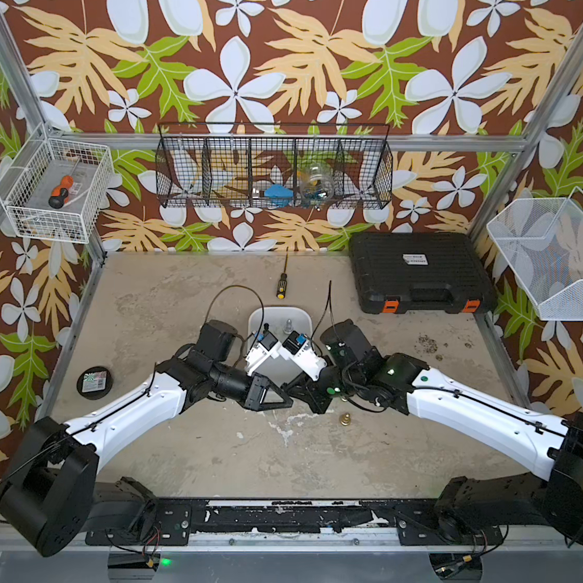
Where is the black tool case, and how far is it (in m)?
(403, 273), 1.111 m
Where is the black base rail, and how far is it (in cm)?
(414, 521), 75.9 cm
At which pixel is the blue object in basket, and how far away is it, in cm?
(280, 195), 96.3 cm
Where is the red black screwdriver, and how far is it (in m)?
(58, 196), 0.806 m
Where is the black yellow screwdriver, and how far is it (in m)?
(282, 284), 1.125 m
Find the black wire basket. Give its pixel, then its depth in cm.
(216, 165), 99.7 cm
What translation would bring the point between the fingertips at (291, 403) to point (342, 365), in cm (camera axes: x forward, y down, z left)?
-10.7, -9.5, -7.8
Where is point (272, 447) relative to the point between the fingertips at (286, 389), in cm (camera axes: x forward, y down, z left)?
7.6, 14.9, 2.7
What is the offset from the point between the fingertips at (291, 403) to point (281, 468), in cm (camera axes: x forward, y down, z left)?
8.7, 16.8, 1.5
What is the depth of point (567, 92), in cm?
84.7
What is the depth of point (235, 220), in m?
1.172
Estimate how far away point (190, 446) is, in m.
0.864
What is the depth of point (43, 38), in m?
0.791
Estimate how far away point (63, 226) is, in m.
0.797
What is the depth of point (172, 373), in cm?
61.6
